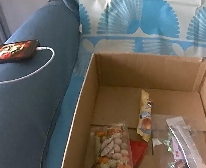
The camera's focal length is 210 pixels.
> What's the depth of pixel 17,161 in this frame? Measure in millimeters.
322 mm or so.
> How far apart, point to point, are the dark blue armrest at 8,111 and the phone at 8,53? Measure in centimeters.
Roughly 16.6 cm.
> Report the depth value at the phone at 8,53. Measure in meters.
I'd estimate 0.456 m.
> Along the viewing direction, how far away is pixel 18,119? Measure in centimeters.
Close to 36.1 cm.
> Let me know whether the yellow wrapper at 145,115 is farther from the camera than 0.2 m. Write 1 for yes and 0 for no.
1
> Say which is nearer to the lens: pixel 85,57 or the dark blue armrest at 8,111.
Closer: the dark blue armrest at 8,111
